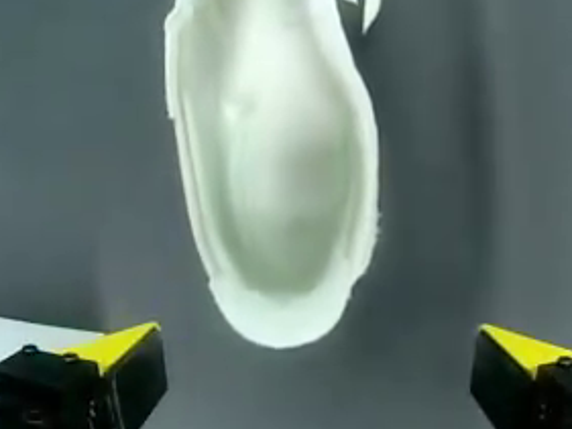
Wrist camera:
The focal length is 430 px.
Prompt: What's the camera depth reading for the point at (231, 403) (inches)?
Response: 10.5

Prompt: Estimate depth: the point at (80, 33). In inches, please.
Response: 9.6

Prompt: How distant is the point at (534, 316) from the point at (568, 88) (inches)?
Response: 6.3

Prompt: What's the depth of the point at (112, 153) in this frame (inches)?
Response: 9.9

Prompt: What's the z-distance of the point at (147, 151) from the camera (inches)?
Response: 9.9

